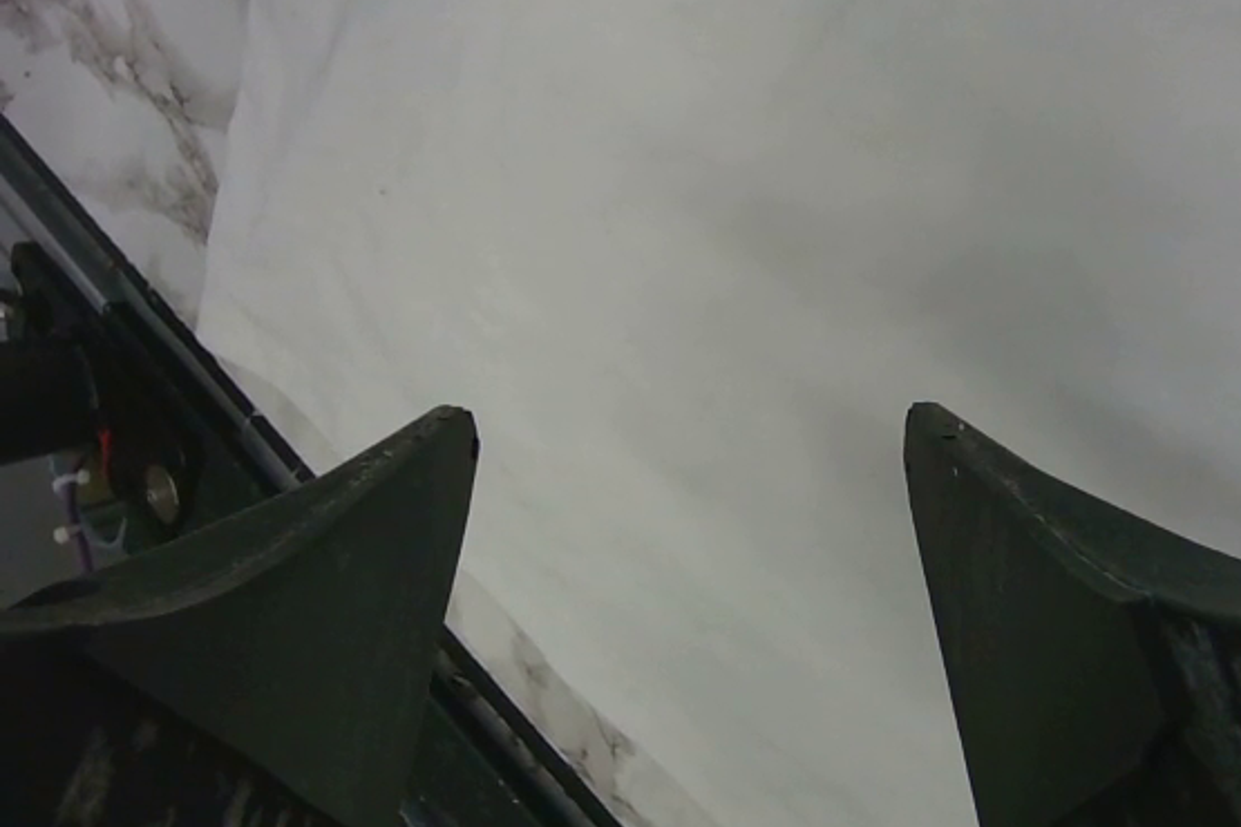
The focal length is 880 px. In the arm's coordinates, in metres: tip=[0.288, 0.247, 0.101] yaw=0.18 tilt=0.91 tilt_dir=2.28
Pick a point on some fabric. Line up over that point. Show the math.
Fabric: pixel (703, 119)
Spot straight below the gripper: (878, 353)
Gap right in the picture ≈ -0.049 m
Gap up in the picture ≈ 0.060 m
Picture right, in the arm's axes = (cos(yaw), sin(yaw)) = (cos(0.18), sin(0.18)) = (0.984, 0.179)
Picture up, in the arm's axes = (-sin(yaw), cos(yaw)) = (-0.179, 0.984)
Move = gap right × picture right + gap up × picture up = -0.049 × (0.984, 0.179) + 0.060 × (-0.179, 0.984) = (-0.059, 0.050) m
New position = tip + move = (0.288, 0.247) + (-0.059, 0.050) = (0.229, 0.297) m
Distance to move = √((-0.059)² + 0.050²) = 0.077 m
Lined up to begin with (within 0.02 m)? 0.077 ≥ 0.02, so no
